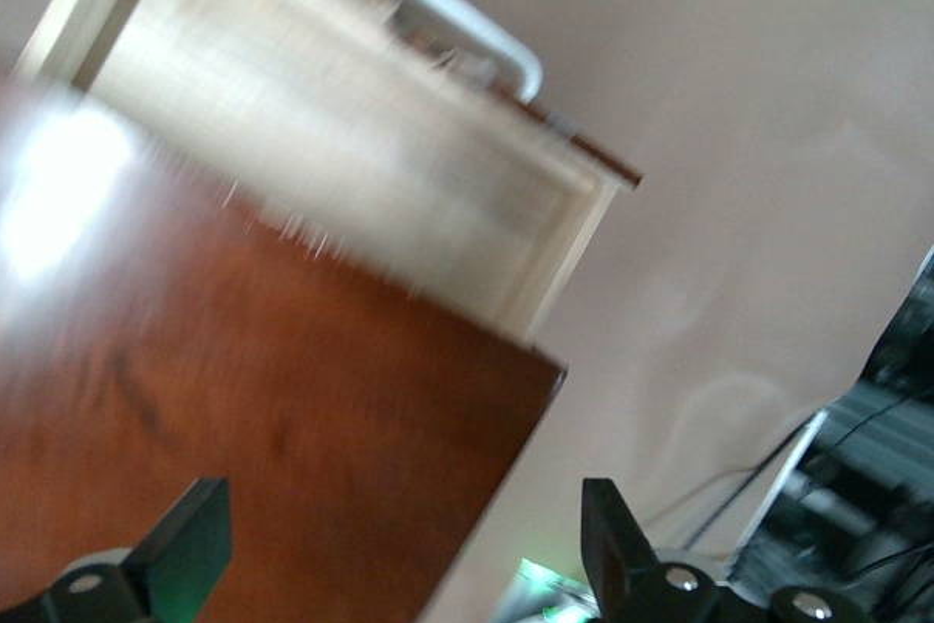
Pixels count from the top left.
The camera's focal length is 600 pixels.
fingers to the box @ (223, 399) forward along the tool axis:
14.6 cm.
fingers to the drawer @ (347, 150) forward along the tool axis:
22.6 cm.
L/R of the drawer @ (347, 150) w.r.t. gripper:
Left.
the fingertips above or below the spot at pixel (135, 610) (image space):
Above.
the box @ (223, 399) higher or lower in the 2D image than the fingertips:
Higher.
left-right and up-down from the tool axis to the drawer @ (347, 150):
5.1 cm to the left; 11.6 cm up.
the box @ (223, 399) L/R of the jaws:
Left.
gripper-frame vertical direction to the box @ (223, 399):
Down.
